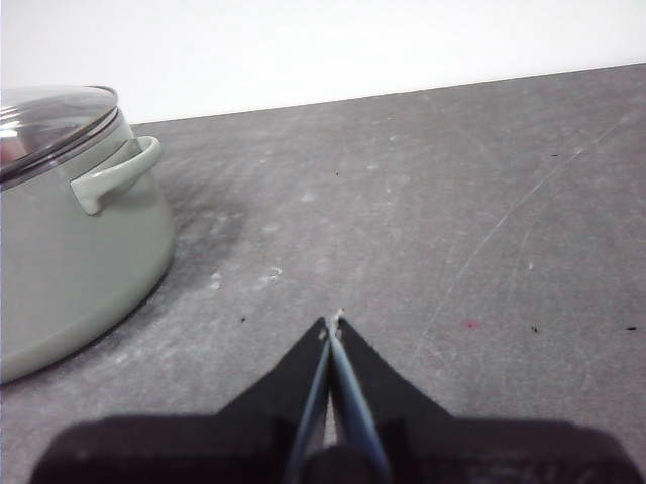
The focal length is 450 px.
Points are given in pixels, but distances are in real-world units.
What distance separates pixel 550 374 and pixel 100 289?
0.283 m

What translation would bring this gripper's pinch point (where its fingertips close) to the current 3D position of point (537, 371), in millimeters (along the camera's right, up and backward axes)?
(114, -46, -118)

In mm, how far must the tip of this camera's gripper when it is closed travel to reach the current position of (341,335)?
14

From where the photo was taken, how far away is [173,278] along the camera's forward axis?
39.1 cm

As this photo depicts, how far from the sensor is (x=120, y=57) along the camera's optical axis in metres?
0.779

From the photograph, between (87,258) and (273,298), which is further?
(273,298)

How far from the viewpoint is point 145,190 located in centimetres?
34.1

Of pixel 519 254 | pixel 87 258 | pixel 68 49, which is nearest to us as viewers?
pixel 87 258

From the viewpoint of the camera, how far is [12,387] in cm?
31.1

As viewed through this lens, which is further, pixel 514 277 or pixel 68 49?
pixel 68 49

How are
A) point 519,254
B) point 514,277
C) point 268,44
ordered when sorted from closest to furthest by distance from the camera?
point 514,277
point 519,254
point 268,44

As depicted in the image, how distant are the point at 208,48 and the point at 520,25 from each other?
1.573 ft

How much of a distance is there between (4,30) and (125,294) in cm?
72.2

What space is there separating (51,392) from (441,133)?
469 mm

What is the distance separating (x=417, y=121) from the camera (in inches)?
23.89

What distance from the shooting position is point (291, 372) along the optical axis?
0.094 meters

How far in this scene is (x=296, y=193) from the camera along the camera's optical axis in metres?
0.491

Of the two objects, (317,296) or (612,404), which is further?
(317,296)

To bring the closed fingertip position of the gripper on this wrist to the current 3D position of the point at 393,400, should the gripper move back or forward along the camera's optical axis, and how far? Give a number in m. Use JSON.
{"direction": "back", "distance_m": 0.050}

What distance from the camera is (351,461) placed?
87 mm

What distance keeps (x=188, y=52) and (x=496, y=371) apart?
714 mm

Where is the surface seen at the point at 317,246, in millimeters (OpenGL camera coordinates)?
(-12, -5, -394)

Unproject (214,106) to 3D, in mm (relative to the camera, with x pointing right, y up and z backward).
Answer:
(-207, 239, -810)

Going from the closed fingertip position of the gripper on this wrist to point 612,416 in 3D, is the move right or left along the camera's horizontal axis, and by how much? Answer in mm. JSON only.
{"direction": "right", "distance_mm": 137}

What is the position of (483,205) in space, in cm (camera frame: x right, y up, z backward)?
(13.5, 3.1, -40.4)

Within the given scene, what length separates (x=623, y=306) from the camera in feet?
0.916

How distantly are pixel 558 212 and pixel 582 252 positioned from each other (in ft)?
0.191
